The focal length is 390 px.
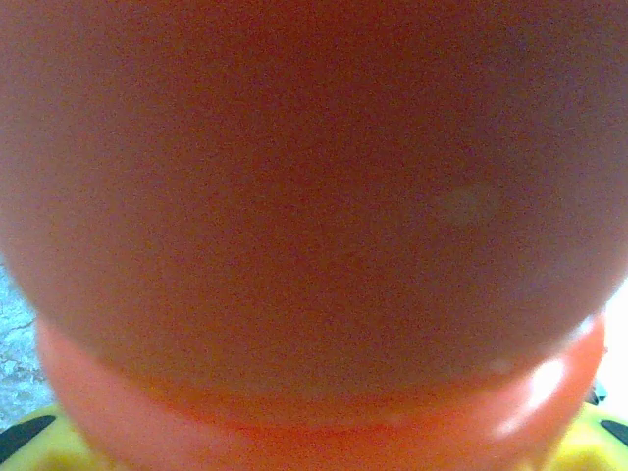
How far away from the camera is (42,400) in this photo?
251mm

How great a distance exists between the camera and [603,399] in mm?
359

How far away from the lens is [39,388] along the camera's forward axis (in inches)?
10.16

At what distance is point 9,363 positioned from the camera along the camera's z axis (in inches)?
10.58

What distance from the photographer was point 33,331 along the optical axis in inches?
11.56
